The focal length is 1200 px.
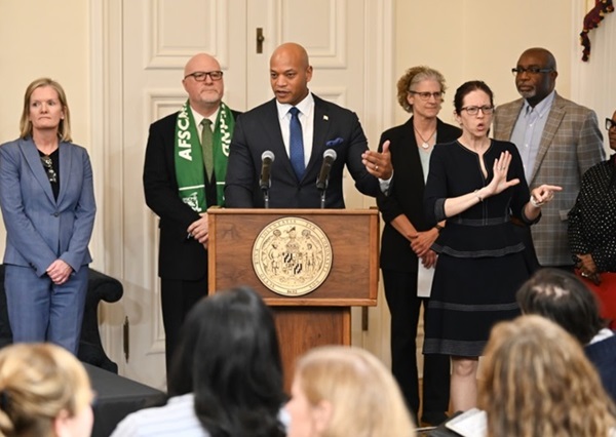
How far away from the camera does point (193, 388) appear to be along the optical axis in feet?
8.37

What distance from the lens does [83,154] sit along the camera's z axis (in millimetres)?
5621

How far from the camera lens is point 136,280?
6.77 m

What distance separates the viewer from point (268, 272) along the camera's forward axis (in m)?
4.59

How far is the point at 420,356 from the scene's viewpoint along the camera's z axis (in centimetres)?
712

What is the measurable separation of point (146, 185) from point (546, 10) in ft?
8.26

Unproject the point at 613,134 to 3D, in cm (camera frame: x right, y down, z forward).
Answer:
(138, -38, 546)

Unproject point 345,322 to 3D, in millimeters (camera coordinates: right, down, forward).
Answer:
(147, 408, 4711)

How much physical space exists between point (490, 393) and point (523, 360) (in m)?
0.11

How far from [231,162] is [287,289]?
0.77 m

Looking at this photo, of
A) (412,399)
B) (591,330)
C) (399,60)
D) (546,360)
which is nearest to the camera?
(546,360)

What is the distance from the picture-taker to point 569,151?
18.8 feet

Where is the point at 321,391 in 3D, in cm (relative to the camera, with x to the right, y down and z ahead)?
(2, 30, 207)

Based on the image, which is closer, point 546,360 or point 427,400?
point 546,360

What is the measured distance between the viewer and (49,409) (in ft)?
6.99

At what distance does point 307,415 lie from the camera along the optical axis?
2123 millimetres

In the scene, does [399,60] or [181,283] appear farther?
[399,60]

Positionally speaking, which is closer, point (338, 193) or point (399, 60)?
point (338, 193)

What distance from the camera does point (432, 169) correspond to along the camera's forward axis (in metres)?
5.04

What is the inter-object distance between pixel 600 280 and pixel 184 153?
203cm

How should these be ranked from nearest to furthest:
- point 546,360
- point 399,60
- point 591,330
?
1. point 546,360
2. point 591,330
3. point 399,60

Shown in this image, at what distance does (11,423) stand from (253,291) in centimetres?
67

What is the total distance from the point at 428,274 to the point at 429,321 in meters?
0.84
